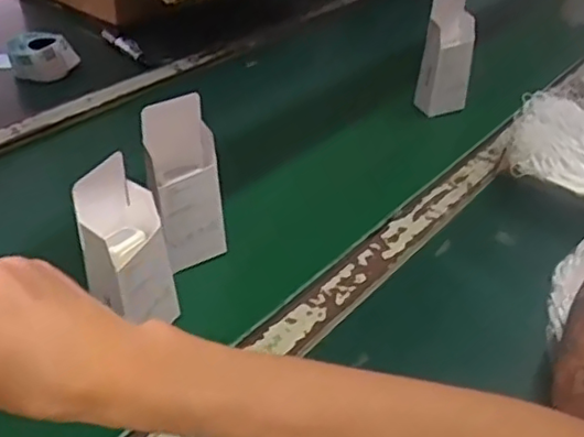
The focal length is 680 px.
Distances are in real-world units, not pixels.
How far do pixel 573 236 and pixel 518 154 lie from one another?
0.378ft

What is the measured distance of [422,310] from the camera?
2.056ft

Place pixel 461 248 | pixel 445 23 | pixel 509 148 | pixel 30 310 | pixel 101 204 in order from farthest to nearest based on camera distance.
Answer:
pixel 445 23
pixel 509 148
pixel 461 248
pixel 101 204
pixel 30 310

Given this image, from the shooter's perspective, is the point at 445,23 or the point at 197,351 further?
the point at 445,23

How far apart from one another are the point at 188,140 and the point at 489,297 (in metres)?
0.319

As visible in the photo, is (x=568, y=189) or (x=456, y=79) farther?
(x=456, y=79)

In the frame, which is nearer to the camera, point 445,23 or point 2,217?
point 2,217

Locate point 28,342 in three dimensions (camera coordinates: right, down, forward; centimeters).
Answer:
(-13.1, 6.2, 34.5)

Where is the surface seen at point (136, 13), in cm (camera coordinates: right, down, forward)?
(-22.5, -29.7, 101.8)

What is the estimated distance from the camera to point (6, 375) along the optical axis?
346 mm

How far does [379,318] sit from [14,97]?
2.065 feet

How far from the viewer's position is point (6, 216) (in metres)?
0.711

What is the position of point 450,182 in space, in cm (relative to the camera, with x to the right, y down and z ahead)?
(18.2, -4.2, 78.2)

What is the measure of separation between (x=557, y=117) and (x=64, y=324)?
647mm

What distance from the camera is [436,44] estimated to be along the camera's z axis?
87.4 centimetres

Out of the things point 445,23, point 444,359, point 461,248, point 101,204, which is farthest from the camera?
point 445,23

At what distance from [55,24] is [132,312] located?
2.295 ft

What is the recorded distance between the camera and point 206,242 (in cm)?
66.4

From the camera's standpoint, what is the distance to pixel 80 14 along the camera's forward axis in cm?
107.0

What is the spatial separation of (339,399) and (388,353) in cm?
25.8

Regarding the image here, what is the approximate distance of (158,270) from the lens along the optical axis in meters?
0.560

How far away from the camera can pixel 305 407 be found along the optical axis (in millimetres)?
351

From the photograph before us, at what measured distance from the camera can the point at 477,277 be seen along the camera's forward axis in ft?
2.175
